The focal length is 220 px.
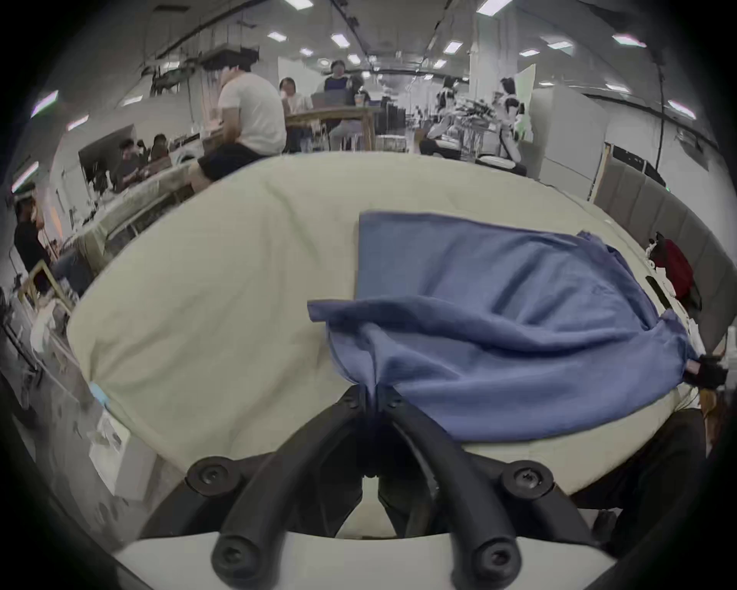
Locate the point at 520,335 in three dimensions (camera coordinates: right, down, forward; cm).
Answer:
(13.2, 3.5, 16.0)

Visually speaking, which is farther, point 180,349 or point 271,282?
point 271,282

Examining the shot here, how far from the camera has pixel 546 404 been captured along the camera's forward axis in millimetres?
126

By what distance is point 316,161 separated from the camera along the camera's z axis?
0.762 meters

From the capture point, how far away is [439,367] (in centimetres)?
14.7

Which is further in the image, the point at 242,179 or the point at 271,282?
the point at 242,179

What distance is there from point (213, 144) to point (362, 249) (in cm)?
235.3

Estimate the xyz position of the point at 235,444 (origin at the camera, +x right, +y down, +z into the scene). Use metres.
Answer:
(-0.100, 0.111, 0.119)

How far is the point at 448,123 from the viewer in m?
2.658

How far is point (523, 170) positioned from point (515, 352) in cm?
320.9

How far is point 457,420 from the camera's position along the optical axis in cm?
13.1

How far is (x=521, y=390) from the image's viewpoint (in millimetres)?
133

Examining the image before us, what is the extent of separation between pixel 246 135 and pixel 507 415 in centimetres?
161.7

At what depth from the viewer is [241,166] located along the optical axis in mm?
1073

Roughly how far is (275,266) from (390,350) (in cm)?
18.9

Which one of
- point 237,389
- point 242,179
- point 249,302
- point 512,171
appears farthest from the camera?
point 512,171

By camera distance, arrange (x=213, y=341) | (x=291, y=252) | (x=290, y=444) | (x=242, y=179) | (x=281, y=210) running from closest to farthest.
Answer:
(x=290, y=444)
(x=213, y=341)
(x=291, y=252)
(x=281, y=210)
(x=242, y=179)

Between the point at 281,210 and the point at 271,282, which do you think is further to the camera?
the point at 281,210

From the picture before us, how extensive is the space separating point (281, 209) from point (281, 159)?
2.340 ft

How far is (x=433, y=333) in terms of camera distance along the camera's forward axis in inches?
6.85

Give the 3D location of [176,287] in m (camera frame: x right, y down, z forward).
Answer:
(-0.273, -0.011, 0.232)

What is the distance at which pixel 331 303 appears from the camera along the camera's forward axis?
178mm

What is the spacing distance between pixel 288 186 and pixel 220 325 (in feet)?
1.504
